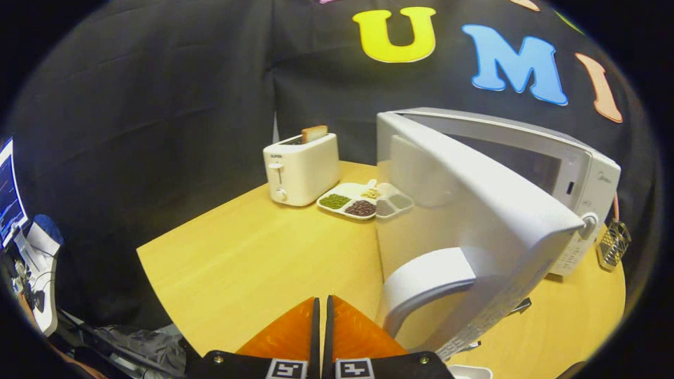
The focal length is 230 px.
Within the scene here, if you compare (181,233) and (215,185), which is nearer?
(181,233)

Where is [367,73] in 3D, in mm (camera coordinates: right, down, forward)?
(119, -506, 755)

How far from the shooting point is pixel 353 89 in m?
0.815

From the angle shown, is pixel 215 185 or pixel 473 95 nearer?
pixel 473 95

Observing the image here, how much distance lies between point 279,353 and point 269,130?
1.079 meters

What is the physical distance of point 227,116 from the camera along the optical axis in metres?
0.842

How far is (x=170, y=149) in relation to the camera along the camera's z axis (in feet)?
2.256

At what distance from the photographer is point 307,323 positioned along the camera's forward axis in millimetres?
101

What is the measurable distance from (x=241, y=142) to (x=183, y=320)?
0.860m

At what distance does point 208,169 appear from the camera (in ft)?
2.752

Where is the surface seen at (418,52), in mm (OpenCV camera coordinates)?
(290, -559, 628)

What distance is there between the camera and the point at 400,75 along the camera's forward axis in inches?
27.65

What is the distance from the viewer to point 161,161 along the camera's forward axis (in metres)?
0.667

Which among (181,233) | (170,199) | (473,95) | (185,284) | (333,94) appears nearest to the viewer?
(185,284)

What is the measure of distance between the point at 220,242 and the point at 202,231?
0.310 ft

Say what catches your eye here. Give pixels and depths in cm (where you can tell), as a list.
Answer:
- lit monitor (5, 195)
- wooden table (236, 263): 37.7 cm
- microwave door (482, 208)
- white divided tray (362, 202): 55.0 cm

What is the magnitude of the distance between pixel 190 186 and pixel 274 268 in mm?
662

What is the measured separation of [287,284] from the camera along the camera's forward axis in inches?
12.73
